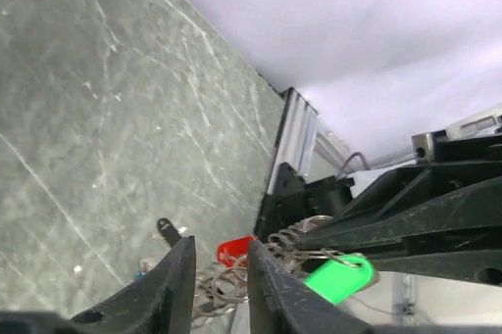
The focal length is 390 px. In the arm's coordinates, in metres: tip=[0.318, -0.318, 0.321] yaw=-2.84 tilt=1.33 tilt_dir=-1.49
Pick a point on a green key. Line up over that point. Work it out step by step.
Green key: pixel (336, 280)
Where the gripper would land: (18, 302)
Error right in the image ≈ 0.056 m
Error up in the image ≈ -0.009 m, after correcting for the viewing angle (in raw pixels, the point is above the landing spot)
Image right, in the arm's axes = (cos(yaw), sin(yaw)) = (cos(-2.84), sin(-2.84)) = (-0.955, -0.297)
Image up, in the arm's axes = (-sin(yaw), cos(yaw)) = (0.297, -0.955)
Move = error right × image right + error up × image up = 0.056 × (-0.955, -0.297) + (-0.009) × (0.297, -0.955) = (-0.056, -0.008) m
Target = tip + move = (0.318, -0.318) + (-0.056, -0.008) = (0.262, -0.326) m
Length of the move = √((-0.056)² + (-0.008)²) = 0.057 m
Lined up before the move (within 0.02 m)? 0.057 ≥ 0.02, so no
